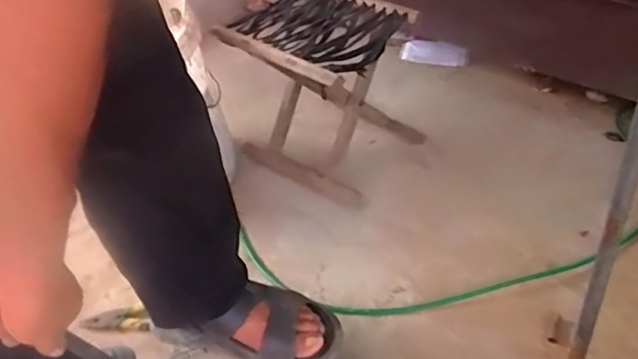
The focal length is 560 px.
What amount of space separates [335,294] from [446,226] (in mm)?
253

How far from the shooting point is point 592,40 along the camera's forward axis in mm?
973

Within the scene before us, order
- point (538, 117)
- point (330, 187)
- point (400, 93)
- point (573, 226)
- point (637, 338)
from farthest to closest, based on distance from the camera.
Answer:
point (400, 93) → point (538, 117) → point (330, 187) → point (573, 226) → point (637, 338)

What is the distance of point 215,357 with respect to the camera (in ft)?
2.591

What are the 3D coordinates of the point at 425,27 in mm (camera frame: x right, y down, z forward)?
(250, -357, 1291)

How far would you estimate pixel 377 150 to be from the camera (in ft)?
3.864

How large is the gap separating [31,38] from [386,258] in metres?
0.734

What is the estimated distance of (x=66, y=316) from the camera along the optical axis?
484mm

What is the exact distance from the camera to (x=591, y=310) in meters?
0.647

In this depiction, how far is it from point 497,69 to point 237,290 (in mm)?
873

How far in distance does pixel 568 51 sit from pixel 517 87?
0.878 ft

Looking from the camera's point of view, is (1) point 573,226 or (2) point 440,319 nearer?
(2) point 440,319

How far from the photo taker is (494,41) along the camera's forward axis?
1.142m

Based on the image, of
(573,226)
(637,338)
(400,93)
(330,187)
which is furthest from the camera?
(400,93)

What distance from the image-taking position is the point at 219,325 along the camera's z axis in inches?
30.07

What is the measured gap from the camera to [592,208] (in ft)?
3.259

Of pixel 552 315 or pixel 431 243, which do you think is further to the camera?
pixel 431 243

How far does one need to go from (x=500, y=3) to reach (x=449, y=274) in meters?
0.556

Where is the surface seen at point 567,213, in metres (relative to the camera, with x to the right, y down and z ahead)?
(0.461, 0.063, 1.005)

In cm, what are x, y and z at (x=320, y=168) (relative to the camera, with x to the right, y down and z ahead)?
(0.3, -2.1, 112.5)

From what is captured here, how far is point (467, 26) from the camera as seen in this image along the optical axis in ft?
3.892

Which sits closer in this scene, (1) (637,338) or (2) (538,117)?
(1) (637,338)

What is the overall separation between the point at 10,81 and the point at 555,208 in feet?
3.097
